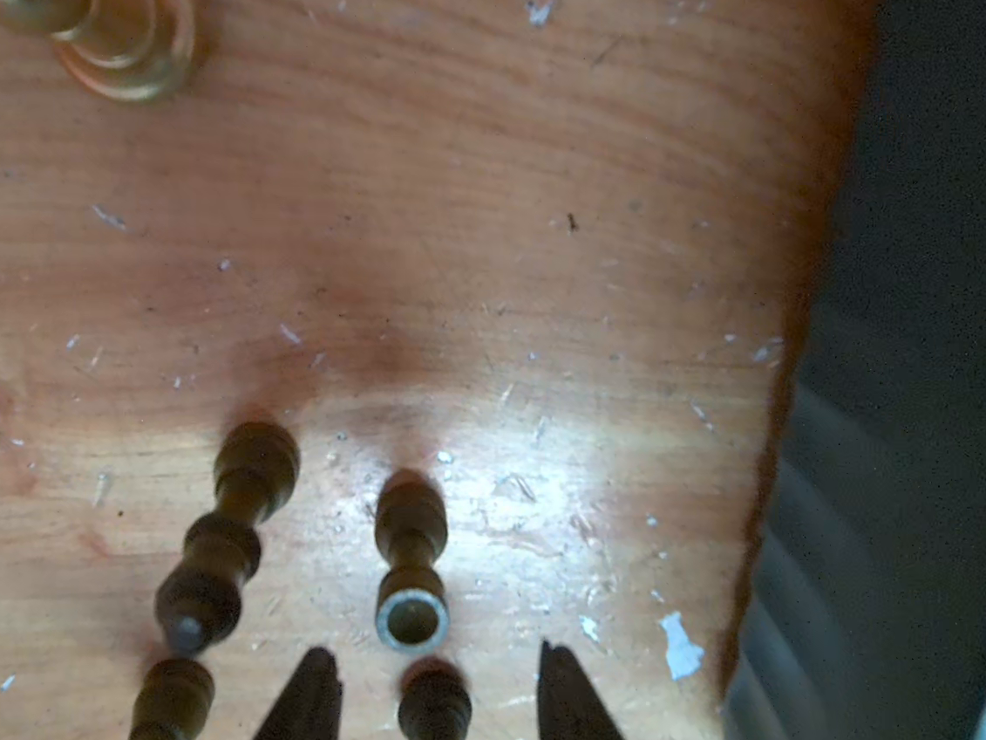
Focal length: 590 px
Query: For the TCP to reach the gold pawn at [81, 5], what translation is needed in the TCP frame, in cm? Round it.
Result: It needs 5 centimetres left, 9 centimetres up and 2 centimetres forward.
